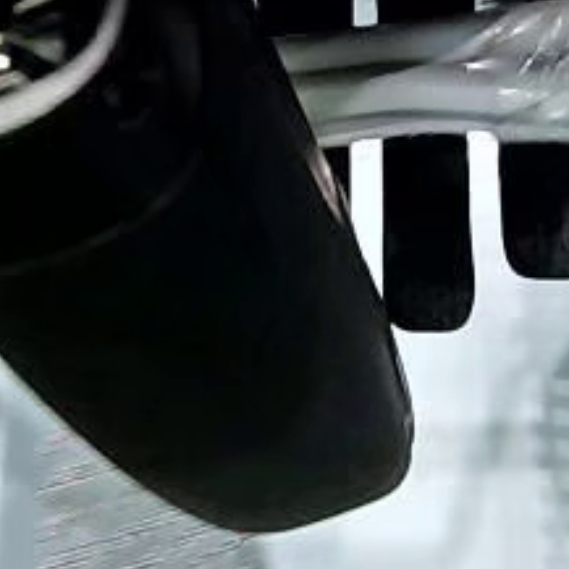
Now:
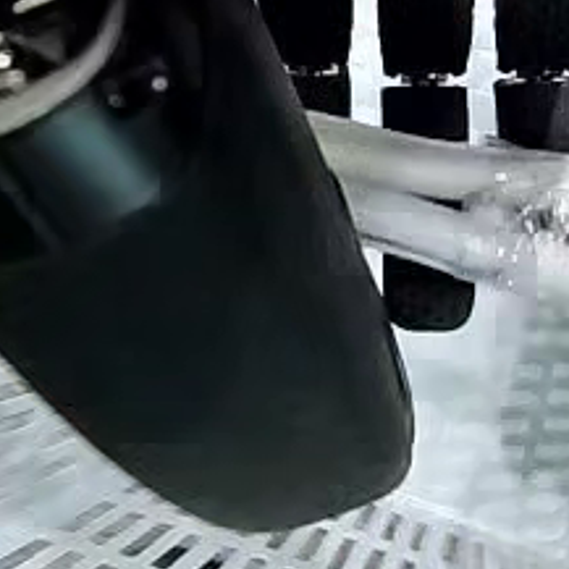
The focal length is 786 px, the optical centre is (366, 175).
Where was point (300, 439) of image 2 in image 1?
on the gripper
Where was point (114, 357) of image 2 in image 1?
on the gripper
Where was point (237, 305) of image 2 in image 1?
on the gripper
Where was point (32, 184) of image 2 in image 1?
on the gripper
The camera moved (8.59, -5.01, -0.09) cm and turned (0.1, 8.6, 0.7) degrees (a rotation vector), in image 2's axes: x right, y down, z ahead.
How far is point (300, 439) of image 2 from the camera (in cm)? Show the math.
In image 1: it moves with the camera, so can't triangulate
Estimated depth: about 8.6 cm
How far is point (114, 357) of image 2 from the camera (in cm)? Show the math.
In image 1: it moves with the camera, so can't triangulate
Estimated depth: about 6.8 cm
